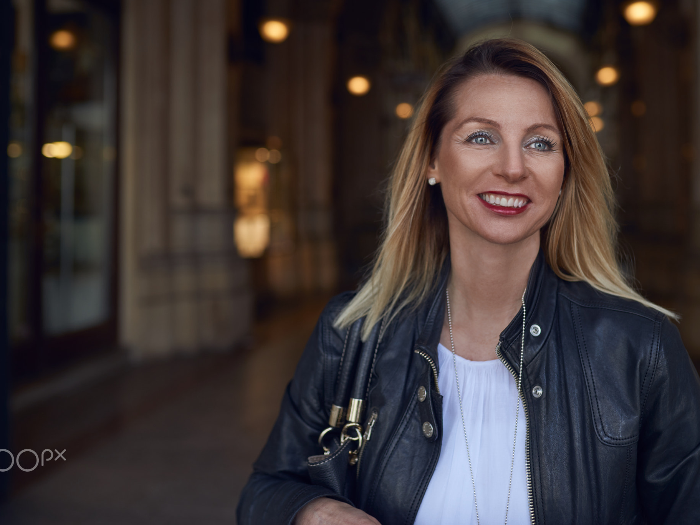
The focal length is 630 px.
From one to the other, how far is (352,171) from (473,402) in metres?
17.4

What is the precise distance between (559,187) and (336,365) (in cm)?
73

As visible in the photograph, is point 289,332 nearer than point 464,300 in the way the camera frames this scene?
No

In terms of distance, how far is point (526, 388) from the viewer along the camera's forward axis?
4.95 feet

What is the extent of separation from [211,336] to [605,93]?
1701 centimetres

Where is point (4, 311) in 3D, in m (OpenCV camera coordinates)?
(-1.98, 0.28, 3.57)

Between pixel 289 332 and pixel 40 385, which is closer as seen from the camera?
pixel 40 385

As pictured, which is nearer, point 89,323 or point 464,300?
point 464,300

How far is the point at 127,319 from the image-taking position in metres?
7.30

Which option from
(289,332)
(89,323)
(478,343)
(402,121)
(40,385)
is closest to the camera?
(478,343)

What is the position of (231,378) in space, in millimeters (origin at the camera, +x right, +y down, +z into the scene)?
(-1247, 1214, 6616)

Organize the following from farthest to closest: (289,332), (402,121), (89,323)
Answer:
(402,121) > (289,332) > (89,323)

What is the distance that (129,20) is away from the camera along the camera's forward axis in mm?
7208

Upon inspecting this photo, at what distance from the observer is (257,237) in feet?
40.1

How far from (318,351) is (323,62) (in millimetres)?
13039

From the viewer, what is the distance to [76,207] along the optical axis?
6.58 meters

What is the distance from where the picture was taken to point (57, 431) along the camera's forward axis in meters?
4.87

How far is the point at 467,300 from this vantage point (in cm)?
173

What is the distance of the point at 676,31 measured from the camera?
906 cm

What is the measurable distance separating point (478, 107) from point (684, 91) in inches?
411

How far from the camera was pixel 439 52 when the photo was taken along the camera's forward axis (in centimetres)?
2903

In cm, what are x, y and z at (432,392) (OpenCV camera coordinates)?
(20, 32, 156)

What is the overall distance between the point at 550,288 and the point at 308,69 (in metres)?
13.0
